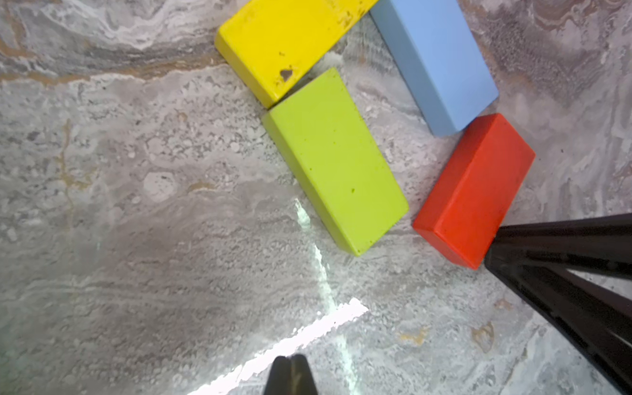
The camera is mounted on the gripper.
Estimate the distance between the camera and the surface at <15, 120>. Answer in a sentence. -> From the viewpoint of this photo, the surface at <15, 120> is 91 millimetres away.
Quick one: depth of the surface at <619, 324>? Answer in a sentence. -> The depth of the surface at <619, 324> is 142 millimetres.
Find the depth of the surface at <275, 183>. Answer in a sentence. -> The range from the camera to the surface at <275, 183> is 124 millimetres.
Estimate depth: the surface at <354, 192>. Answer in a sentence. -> The range from the camera to the surface at <354, 192> is 121 millimetres.
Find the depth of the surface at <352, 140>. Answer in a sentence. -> Relative to the camera, the surface at <352, 140> sits at a depth of 120 millimetres.
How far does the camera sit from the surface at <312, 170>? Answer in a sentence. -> The surface at <312, 170> lies at roughly 114 millimetres from the camera.
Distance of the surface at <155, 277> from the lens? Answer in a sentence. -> In camera coordinates, the surface at <155, 277> has a depth of 109 millimetres.
